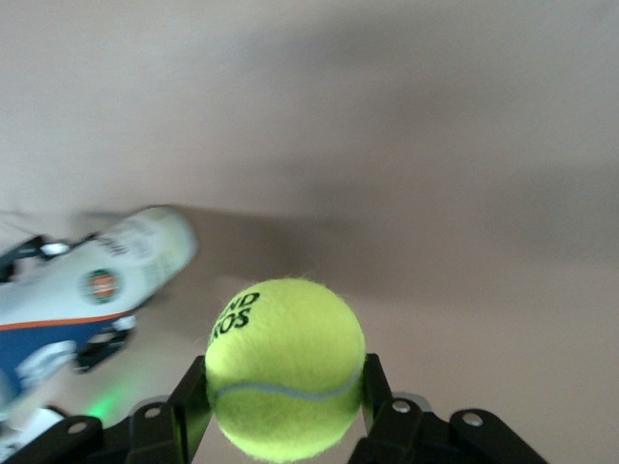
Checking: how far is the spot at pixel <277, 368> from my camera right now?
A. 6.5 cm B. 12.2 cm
B
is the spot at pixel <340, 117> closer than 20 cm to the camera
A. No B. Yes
A
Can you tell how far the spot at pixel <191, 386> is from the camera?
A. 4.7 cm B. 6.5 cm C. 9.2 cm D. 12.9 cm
D
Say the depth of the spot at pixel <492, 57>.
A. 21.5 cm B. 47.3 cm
A
